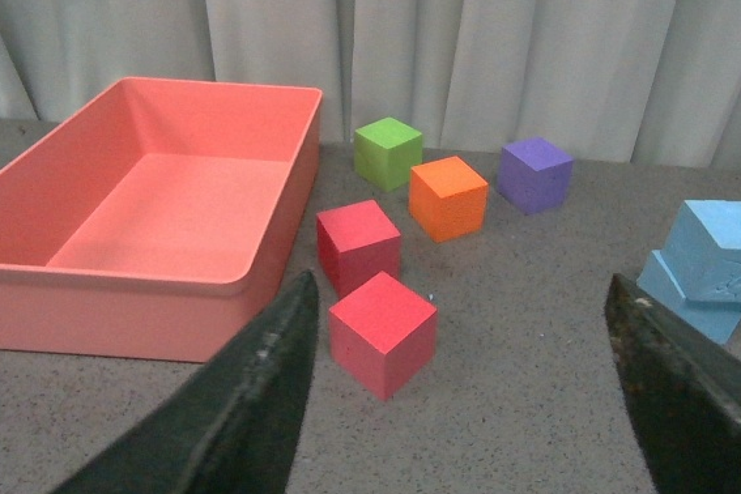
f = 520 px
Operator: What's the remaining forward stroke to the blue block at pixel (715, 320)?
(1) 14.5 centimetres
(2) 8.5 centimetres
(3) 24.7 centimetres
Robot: 3
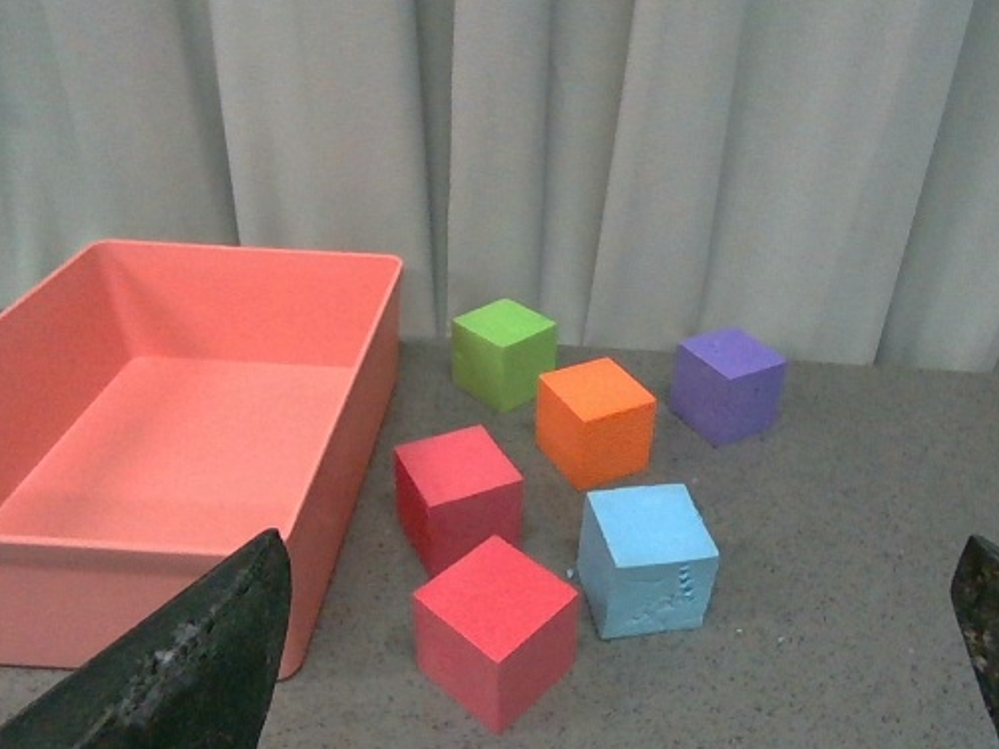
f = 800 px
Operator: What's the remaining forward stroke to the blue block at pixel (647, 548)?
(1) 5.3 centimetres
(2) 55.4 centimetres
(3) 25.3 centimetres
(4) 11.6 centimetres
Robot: 3
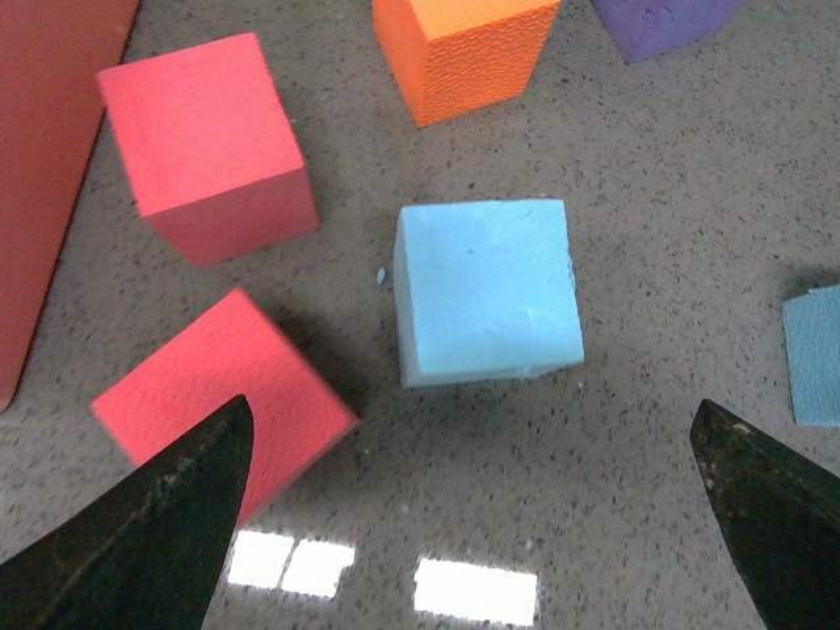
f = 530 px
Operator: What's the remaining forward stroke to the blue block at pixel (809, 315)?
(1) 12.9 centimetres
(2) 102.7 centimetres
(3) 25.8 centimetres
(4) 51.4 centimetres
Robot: 1
